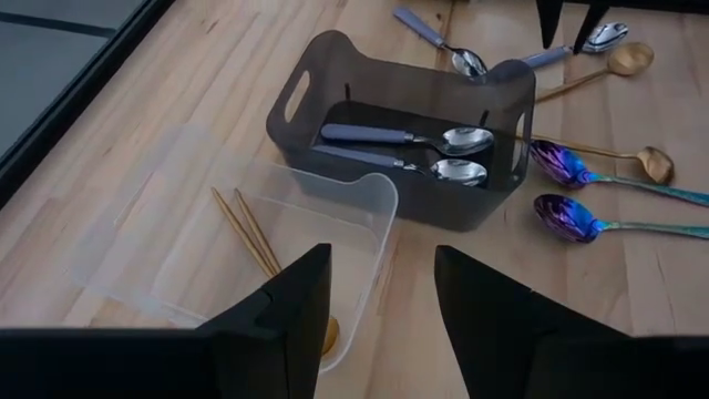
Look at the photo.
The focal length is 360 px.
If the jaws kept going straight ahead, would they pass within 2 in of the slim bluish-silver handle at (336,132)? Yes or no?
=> yes
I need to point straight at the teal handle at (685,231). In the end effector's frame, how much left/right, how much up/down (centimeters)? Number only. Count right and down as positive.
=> [+26.4, +6.8]
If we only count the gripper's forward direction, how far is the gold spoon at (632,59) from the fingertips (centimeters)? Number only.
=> 31.6
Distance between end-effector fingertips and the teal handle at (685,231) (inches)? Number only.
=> 12.8
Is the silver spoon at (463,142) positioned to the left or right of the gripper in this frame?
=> right
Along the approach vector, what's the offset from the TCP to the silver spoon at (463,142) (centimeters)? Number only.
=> 23.7
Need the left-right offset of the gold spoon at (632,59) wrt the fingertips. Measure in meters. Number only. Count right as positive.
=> +0.285
